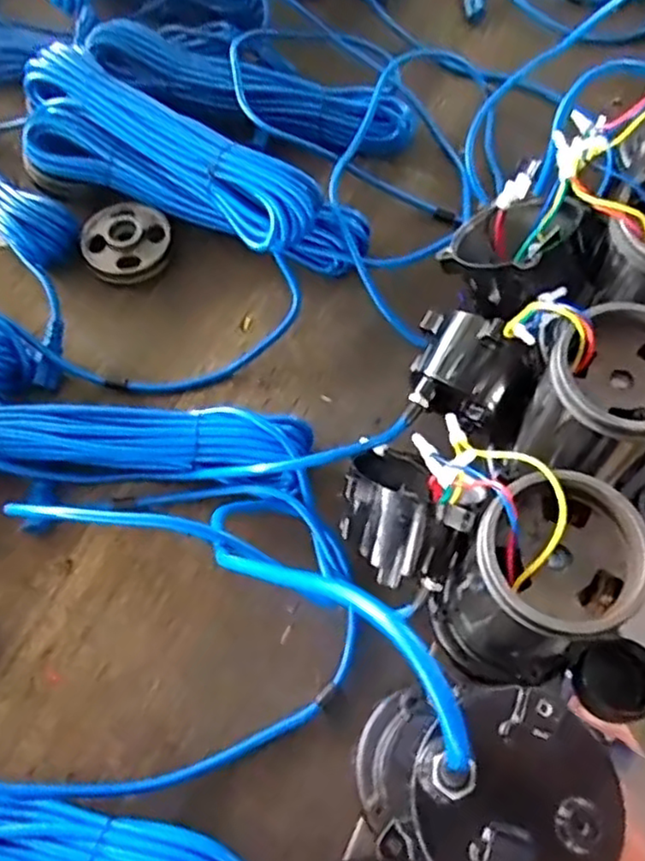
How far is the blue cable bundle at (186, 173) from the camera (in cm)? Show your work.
Edge pixels: (24, 92), (349, 270)
Actual span ≈ 35.9 cm
Apparent span = √((349 − 24)² + (270 − 92)²) = 371 px
Focal length ≈ 680 px
Depth = focal length × actual span / apparent span = 680 × 35.9 / 371 = 65.8 cm
